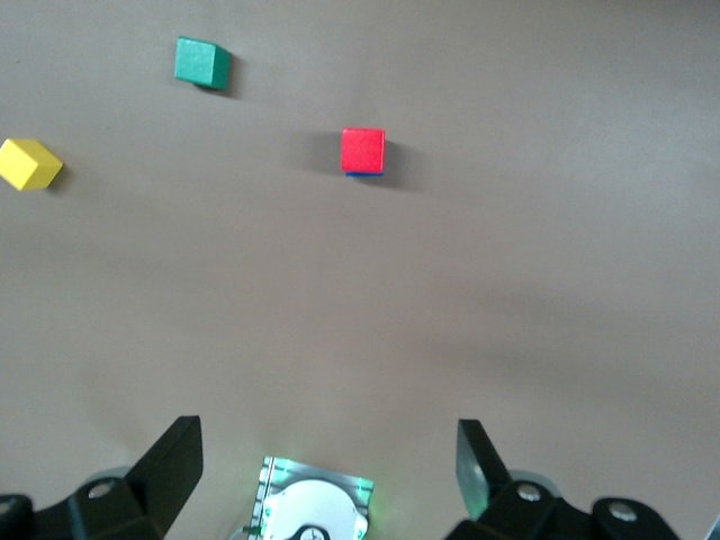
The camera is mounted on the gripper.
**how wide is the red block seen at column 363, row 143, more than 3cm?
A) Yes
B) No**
A

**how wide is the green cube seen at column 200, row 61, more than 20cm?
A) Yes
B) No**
B

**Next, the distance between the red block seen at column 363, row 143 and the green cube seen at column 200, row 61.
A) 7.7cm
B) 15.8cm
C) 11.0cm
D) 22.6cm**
D

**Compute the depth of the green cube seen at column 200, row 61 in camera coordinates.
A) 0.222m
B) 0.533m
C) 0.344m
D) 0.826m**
B

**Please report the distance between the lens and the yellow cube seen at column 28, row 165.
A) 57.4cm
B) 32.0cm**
A

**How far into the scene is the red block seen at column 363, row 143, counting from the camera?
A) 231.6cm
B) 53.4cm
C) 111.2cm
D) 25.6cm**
B

